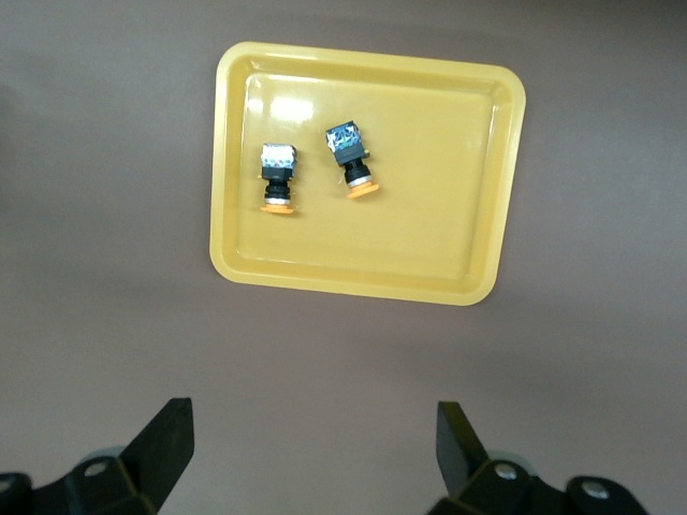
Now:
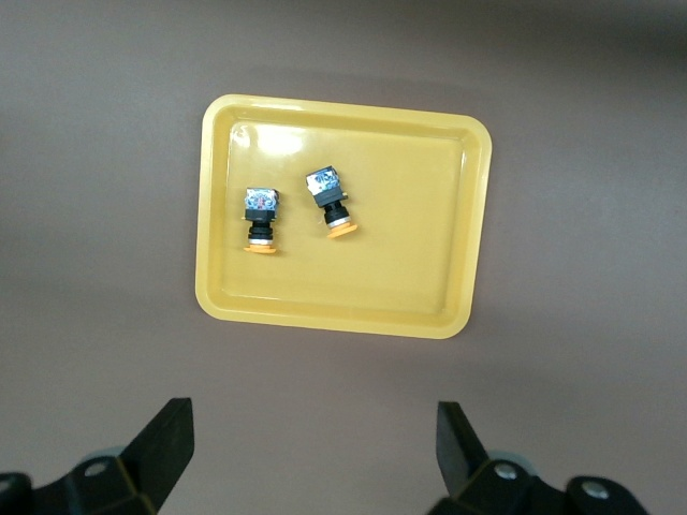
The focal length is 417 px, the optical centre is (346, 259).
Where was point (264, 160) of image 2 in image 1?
[281, 115]
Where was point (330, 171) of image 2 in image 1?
[351, 126]
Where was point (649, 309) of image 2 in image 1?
out of view
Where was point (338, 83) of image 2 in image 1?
[361, 30]
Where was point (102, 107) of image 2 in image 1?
[110, 57]
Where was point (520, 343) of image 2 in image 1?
[546, 312]
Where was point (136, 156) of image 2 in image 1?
[147, 110]
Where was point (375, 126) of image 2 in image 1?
[399, 77]
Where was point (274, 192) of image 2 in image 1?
[292, 149]
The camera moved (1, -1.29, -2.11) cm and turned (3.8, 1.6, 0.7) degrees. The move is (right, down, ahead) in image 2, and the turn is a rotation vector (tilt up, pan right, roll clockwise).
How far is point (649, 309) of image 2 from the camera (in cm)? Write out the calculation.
Match in image 1: out of view, so can't triangulate
Depth ≈ 53.0 cm
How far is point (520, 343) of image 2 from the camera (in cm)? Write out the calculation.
Match in image 1: (546, 312)
Lens distortion: small
Without the rotation = (546, 312) rotated by (-3.8, -1.6, -0.7) degrees = (535, 337)
Shift in x = 535 − 520 = 15 px
Pixels from centre = 535 − 346 = 189 px
Depth = (focal length × move right − pixels from centre × move ahead) ÷ shift = (417 × 1 − 189 × (-2.11)) ÷ 15 = (417 − (-398.79)) ÷ 15 = 815.79 ÷ 15 = 54.4 cm
